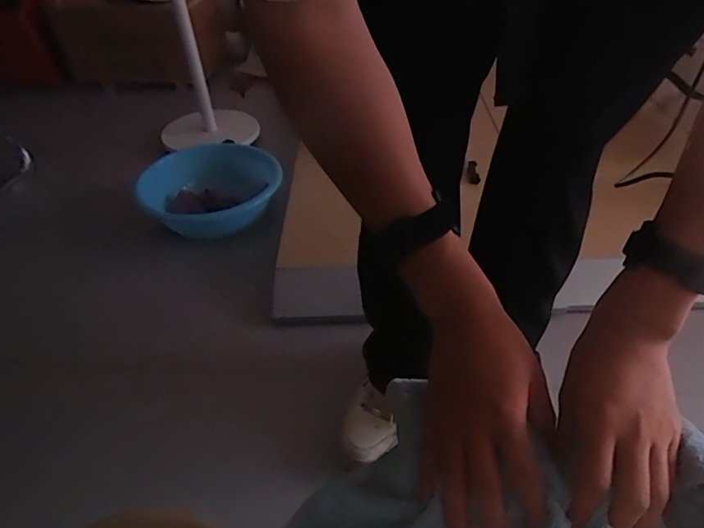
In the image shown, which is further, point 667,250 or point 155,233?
point 155,233

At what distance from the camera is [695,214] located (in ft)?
0.98

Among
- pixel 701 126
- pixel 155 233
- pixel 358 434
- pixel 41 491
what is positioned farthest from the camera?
pixel 155 233

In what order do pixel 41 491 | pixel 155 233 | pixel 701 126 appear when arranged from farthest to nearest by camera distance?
pixel 155 233 → pixel 41 491 → pixel 701 126

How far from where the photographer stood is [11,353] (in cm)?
111.5

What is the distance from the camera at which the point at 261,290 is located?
111.7 cm

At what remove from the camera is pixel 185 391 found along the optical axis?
103.6 centimetres

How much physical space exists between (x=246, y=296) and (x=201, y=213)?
220mm

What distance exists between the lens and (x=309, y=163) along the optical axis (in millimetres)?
1113

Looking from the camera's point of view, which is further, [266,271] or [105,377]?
[266,271]

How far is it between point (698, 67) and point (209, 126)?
4.198 feet

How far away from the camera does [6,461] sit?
35.62 inches

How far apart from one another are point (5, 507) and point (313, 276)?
0.69 meters

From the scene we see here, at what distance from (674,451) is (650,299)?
0.327ft

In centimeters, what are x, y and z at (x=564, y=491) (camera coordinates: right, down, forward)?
(13.6, 14.5, 29.1)

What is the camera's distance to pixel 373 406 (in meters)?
0.75

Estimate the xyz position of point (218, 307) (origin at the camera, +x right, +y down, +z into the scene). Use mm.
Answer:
(-290, 95, 1068)

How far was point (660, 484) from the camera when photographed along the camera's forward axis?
0.28 m

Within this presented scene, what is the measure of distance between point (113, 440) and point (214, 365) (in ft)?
0.75

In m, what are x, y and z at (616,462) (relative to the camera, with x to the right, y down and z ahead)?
(0.166, 0.125, 0.282)

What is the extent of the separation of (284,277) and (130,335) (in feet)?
1.03

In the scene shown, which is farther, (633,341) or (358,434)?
(358,434)

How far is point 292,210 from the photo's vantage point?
1074 millimetres
